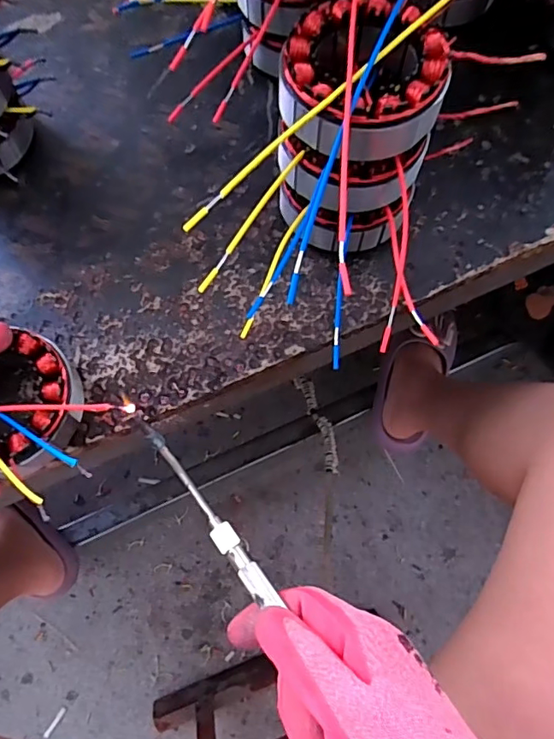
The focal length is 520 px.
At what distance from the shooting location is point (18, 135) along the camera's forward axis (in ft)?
1.21

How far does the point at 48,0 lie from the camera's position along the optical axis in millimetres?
449

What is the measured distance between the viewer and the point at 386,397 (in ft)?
2.35

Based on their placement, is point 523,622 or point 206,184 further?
point 206,184

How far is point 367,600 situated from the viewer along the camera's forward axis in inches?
31.52

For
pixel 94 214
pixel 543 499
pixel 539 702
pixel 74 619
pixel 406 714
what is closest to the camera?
pixel 406 714

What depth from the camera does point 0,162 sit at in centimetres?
35.1

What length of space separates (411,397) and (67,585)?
1.631ft

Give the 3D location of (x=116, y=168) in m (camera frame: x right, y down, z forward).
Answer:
(-0.119, -0.148, 0.387)

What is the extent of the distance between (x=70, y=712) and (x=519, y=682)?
0.70 metres

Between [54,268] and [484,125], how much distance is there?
33.6cm

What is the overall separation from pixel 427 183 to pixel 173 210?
0.19m

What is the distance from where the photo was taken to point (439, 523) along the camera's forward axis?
0.84 meters

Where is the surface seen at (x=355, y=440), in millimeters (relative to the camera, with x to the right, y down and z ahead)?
(132, 122, 880)

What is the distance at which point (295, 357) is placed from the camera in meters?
0.34

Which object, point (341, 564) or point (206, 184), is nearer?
point (206, 184)

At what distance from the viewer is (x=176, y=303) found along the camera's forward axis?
0.35 meters

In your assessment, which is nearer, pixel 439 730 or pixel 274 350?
pixel 439 730

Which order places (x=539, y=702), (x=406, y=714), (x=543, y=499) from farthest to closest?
(x=543, y=499) → (x=539, y=702) → (x=406, y=714)

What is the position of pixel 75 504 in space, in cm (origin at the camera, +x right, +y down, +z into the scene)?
(-33.6, 22.5, 84.4)

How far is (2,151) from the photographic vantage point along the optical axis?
359 millimetres

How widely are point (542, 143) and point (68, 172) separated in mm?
354

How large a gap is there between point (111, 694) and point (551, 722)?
0.67m
